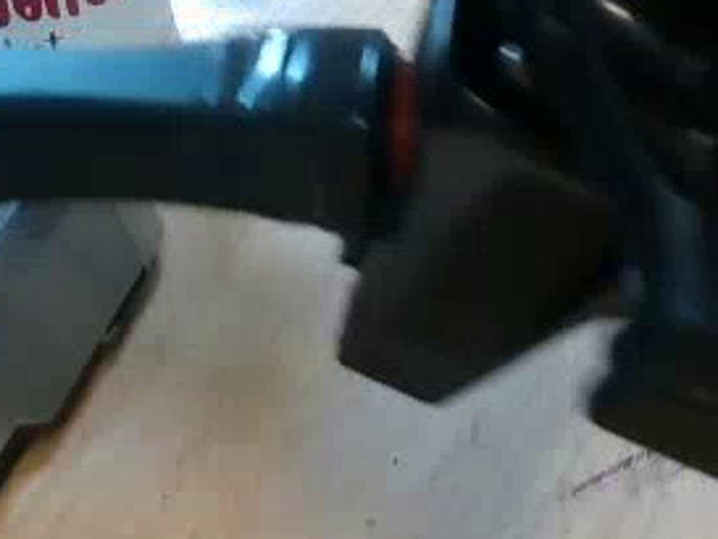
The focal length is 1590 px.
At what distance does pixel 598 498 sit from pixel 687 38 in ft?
0.71

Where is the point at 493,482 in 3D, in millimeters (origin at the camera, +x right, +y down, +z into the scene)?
(32, 52, 395)

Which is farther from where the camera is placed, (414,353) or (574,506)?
(574,506)

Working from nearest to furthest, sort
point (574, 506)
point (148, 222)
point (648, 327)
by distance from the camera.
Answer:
point (648, 327) < point (574, 506) < point (148, 222)

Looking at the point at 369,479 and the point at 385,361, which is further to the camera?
the point at 369,479

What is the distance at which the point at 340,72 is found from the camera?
240 mm

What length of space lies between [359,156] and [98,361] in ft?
0.68

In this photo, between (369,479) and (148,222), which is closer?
(369,479)

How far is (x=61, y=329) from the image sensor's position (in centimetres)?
39.4

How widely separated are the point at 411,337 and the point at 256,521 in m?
0.15

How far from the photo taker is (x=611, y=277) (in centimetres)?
22.7

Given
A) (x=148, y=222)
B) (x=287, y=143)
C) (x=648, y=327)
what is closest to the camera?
(x=648, y=327)

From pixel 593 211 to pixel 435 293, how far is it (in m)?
0.03

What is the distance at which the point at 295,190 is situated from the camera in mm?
244

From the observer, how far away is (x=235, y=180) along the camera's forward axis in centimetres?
24.6

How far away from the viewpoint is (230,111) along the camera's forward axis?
0.24 m

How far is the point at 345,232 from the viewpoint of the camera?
0.25m

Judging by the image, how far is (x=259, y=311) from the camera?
437mm

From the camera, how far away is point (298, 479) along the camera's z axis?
397mm

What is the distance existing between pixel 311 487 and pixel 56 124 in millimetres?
170

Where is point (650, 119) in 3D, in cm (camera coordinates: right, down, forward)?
(3.2, -1.6, 18.0)

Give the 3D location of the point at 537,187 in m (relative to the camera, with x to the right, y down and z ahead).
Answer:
(0.023, -0.011, 0.212)
